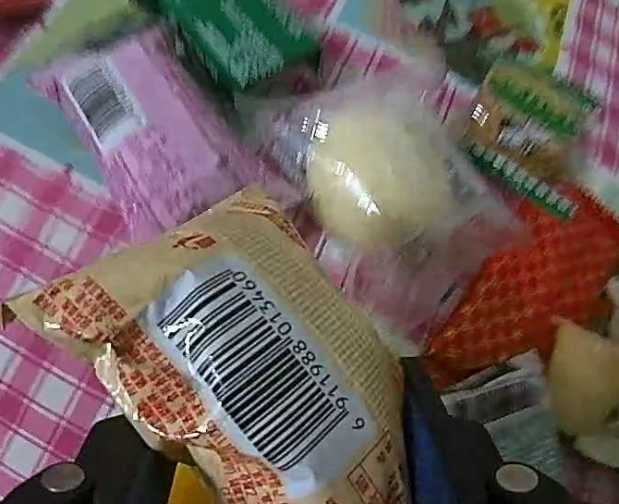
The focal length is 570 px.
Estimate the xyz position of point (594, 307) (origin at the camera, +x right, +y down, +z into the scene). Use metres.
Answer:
(0.127, 0.026, 0.230)

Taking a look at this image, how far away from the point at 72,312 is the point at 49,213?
0.132 m

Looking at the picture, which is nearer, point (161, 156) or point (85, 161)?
point (161, 156)

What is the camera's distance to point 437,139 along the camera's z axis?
20.3 cm

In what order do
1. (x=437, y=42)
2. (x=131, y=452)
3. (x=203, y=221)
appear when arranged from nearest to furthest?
(x=131, y=452), (x=203, y=221), (x=437, y=42)

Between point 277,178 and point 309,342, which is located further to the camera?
point 277,178

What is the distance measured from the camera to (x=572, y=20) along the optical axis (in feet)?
0.946

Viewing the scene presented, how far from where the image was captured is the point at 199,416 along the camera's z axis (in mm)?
89

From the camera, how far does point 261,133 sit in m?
0.202

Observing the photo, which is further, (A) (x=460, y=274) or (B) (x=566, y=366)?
(A) (x=460, y=274)

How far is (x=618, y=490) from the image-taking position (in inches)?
8.29

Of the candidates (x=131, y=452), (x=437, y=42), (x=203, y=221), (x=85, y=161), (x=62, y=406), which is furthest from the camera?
(x=437, y=42)

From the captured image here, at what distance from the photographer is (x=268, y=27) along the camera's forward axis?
0.221 m

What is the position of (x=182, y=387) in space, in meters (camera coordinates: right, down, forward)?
(-0.020, 0.022, 0.089)

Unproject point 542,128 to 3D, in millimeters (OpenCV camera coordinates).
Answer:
(101, -52, 226)

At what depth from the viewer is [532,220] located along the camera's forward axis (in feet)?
0.761

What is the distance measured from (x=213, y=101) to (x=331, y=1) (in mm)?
105

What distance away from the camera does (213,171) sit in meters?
0.185

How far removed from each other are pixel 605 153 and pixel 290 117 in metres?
0.175

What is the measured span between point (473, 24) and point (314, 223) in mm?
147

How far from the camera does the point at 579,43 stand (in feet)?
0.934

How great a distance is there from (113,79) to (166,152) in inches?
1.50

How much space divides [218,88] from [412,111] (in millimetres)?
73
